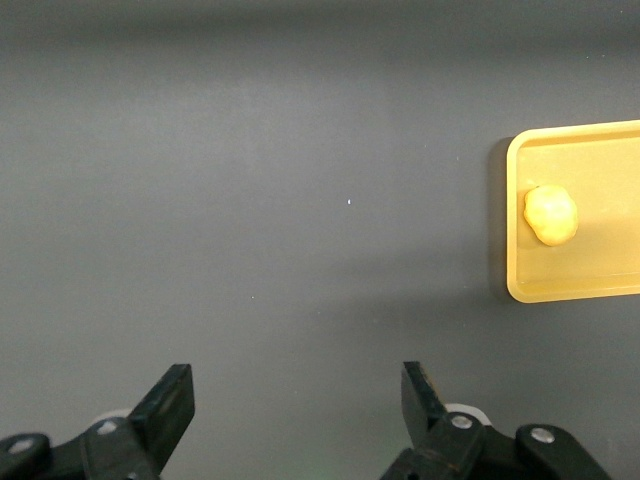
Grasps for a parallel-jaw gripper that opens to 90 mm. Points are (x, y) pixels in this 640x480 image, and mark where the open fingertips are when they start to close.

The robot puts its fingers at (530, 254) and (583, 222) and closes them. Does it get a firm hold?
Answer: Yes

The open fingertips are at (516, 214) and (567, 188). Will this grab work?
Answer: Yes

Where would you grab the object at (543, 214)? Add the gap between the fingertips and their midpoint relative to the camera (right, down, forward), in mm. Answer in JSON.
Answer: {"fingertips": [[518, 225], [572, 194]], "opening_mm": 90, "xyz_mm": [331, -51, 573]}

